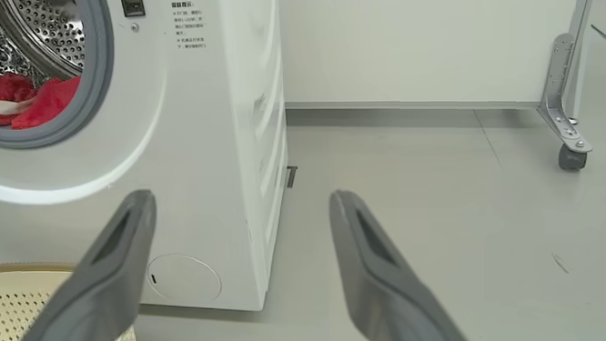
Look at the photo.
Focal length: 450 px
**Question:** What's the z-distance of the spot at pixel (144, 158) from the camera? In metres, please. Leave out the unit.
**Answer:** 0.502

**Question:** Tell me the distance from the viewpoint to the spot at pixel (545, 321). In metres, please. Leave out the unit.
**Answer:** 0.628

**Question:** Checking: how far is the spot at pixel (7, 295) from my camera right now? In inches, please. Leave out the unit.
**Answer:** 21.9

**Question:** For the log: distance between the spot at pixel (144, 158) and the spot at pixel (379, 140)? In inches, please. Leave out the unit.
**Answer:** 27.2

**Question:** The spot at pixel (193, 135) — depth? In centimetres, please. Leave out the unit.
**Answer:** 48.7

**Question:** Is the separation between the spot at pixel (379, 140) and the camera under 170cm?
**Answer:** yes

